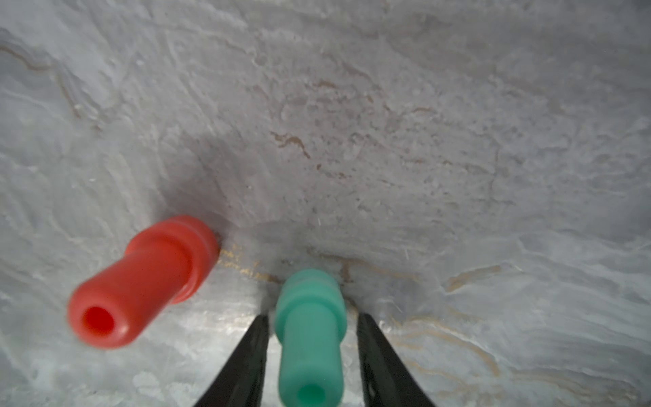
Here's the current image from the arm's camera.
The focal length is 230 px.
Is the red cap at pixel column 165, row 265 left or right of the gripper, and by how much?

Left by 44 millimeters

